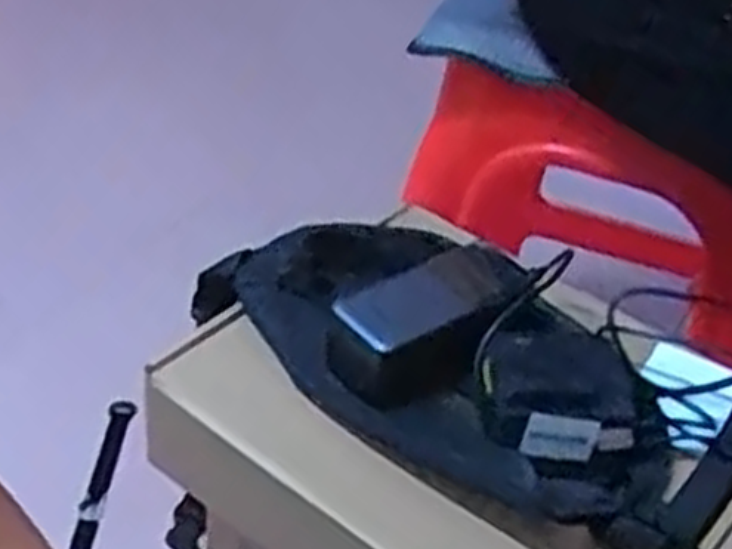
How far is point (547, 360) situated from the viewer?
672 mm

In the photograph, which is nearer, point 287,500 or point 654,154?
point 287,500

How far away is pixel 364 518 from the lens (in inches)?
24.73

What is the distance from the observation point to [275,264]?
0.742 m

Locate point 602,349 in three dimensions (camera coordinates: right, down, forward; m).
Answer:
(0.144, 0.046, 0.710)

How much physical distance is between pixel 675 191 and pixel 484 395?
26.6 cm

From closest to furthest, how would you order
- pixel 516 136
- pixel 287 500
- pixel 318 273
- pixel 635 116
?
1. pixel 287 500
2. pixel 318 273
3. pixel 635 116
4. pixel 516 136

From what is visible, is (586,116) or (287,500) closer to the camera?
(287,500)

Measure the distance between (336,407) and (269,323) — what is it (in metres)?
0.074

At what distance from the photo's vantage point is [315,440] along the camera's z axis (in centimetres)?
68.5

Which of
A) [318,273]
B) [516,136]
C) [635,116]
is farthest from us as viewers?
[516,136]

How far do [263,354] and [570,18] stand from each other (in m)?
0.335

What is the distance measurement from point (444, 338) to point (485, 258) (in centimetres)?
11.7

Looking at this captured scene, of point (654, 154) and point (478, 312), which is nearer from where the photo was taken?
point (478, 312)

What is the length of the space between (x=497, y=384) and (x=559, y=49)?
1.030 feet

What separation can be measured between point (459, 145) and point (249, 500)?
0.424 meters

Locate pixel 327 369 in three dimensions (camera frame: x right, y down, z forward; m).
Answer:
(-0.023, 0.057, 0.702)

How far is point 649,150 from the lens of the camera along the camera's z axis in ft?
2.746

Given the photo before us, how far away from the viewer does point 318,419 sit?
0.697m

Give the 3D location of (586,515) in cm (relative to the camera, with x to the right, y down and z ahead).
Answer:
(11.9, 13.0, 63.6)

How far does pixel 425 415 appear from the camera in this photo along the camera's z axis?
667 millimetres

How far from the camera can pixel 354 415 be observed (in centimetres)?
69.1

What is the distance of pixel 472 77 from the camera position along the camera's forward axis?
3.012 ft
